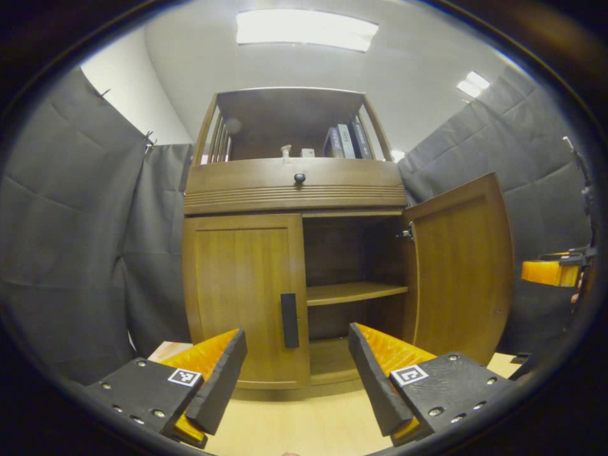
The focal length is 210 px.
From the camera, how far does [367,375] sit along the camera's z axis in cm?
8.3

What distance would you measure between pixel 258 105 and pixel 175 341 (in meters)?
1.43

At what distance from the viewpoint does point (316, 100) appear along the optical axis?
716mm

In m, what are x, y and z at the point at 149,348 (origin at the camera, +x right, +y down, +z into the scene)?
(-0.864, 0.771, 0.688)

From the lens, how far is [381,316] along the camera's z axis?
0.64 meters

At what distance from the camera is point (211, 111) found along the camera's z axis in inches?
23.74

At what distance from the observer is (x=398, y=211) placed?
530mm

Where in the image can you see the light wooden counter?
(302, 424)

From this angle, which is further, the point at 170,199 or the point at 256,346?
the point at 170,199

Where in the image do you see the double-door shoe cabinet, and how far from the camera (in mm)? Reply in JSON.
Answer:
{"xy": [296, 190], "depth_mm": 498}

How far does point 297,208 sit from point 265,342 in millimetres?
396

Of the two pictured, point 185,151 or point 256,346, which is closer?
point 256,346

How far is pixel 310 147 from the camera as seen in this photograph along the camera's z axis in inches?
38.45

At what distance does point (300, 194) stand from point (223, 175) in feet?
0.70

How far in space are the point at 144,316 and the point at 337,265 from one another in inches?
42.35

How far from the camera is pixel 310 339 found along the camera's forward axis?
770 millimetres

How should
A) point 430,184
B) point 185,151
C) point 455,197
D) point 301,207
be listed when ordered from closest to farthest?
point 455,197
point 301,207
point 430,184
point 185,151

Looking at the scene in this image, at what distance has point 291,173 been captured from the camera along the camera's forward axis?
509 mm

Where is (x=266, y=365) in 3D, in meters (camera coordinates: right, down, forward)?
(-0.094, 0.420, 0.420)
